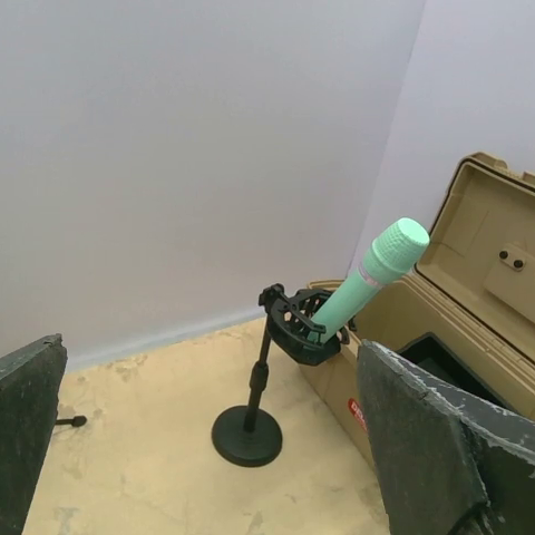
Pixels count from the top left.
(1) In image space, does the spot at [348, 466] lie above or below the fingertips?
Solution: below
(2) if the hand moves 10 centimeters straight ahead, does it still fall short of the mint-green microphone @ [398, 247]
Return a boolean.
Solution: true
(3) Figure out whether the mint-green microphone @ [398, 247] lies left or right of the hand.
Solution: right
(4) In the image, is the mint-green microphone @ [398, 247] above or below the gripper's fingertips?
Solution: above
